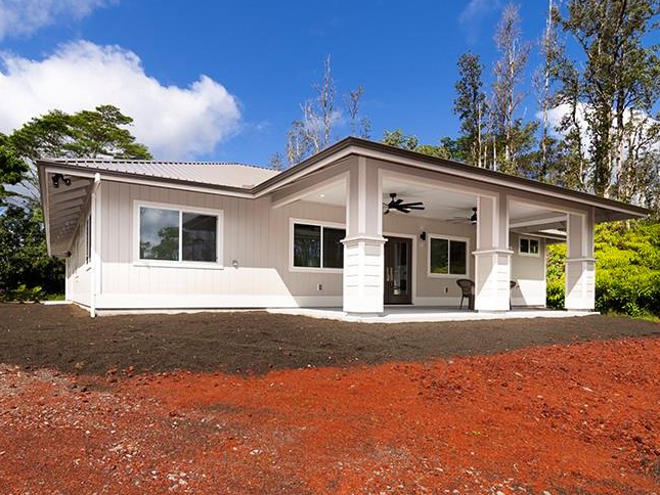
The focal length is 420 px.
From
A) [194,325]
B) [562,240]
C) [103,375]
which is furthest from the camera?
[562,240]

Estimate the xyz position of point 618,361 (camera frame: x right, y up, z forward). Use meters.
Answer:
(3.53, -1.46, 5.25)

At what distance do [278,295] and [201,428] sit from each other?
756 centimetres

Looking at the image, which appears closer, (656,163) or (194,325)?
(194,325)

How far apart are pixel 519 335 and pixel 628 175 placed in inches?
850

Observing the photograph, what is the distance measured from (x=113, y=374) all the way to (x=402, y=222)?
9.93 m

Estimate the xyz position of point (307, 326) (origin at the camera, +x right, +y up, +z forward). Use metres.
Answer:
(-0.39, -1.38, 6.89)

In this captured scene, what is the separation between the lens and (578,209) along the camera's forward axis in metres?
11.9

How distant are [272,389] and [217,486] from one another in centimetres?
175

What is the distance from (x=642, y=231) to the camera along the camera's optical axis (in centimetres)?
1841

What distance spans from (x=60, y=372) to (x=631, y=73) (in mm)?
26619

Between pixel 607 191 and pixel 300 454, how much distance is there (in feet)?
81.6

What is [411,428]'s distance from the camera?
113 inches

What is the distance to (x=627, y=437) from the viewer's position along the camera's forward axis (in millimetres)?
2902

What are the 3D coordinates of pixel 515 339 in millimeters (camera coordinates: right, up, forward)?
(2880, -1503, 6646)

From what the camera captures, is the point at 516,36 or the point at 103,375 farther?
the point at 516,36

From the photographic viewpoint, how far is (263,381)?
13.0 ft

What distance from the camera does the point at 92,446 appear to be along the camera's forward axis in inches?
94.0

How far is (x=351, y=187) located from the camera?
7970 mm

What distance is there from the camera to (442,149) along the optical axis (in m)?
29.1

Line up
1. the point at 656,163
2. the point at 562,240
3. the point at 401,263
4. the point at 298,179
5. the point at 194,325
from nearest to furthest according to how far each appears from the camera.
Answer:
the point at 194,325
the point at 298,179
the point at 401,263
the point at 562,240
the point at 656,163

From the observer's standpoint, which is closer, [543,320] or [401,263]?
[543,320]

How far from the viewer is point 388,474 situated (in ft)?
7.15
